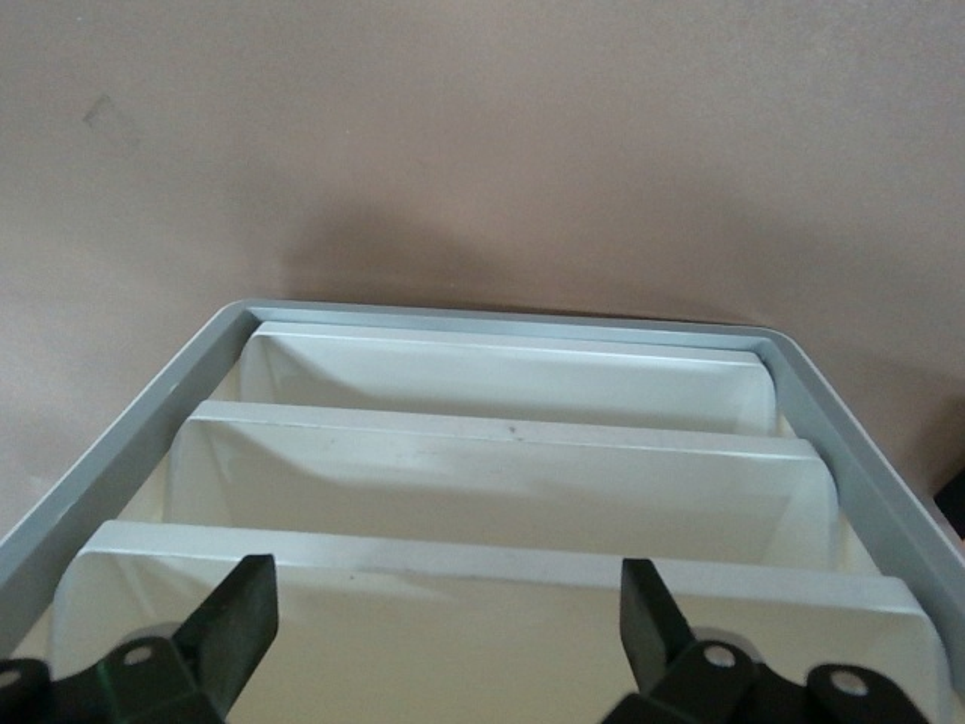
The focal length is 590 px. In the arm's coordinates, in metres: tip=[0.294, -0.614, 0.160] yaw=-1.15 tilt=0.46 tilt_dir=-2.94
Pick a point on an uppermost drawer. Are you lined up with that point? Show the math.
Uppermost drawer: pixel (498, 561)
Spot straight below the gripper: (453, 575)
Gap right in the image ≈ 0.012 m
Gap up in the image ≈ 0.000 m
Image right, in the arm's axes = (cos(yaw), sin(yaw)) = (cos(-1.15), sin(-1.15)) = (0.408, -0.913)
Image up, in the arm's axes = (-sin(yaw), cos(yaw)) = (0.913, 0.408)
Move = gap right × image right + gap up × image up = 0.012 × (0.408, -0.913) + 0.000 × (0.913, 0.408) = (0.005, -0.011) m
New position = tip + move = (0.294, -0.614) + (0.005, -0.011) = (0.299, -0.625) m
Distance to move = √(0.005² + (-0.011)²) = 0.012 m
Lined up (within 0.02 m)? 0.012 < 0.02, so yes
